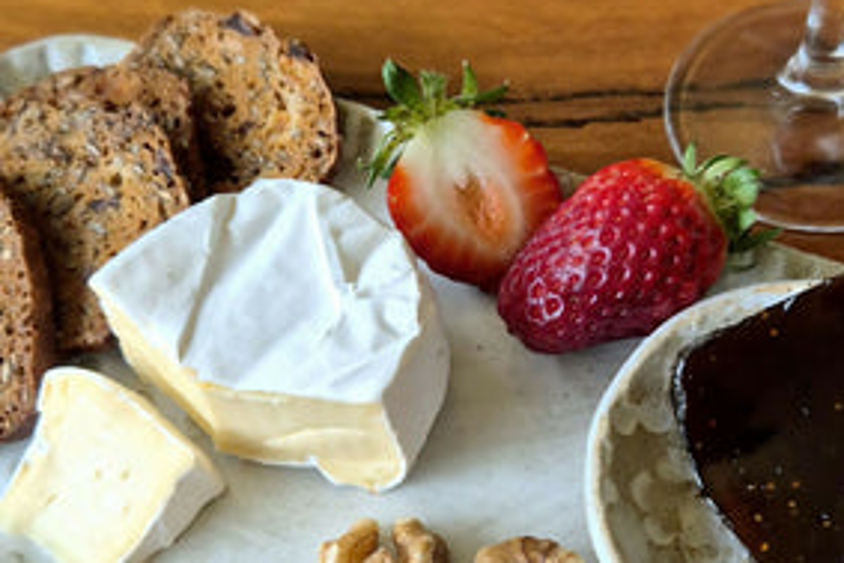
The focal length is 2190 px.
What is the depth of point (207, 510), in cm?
43.5
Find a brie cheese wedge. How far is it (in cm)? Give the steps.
Location: (287, 329)
Edges: (132, 245), (436, 412)
Apparent span = √((436 - 132)² + (412 - 245)²) = 347 px
Actual span ≈ 6.7 cm
Distance from the camera = focal length · actual span / apparent span = 2190 · 6.7 / 347 = 42.3 cm
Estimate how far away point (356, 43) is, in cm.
50.2
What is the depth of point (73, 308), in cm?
45.4
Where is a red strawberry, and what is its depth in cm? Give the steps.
Location: (627, 251)
Edges: (508, 323), (756, 177)
Apparent span = √((756 - 508)² + (323 - 177)²) = 288 px
Actual span ≈ 5.6 cm
Distance from the camera = focal length · actual span / apparent span = 2190 · 5.6 / 288 = 42.6 cm
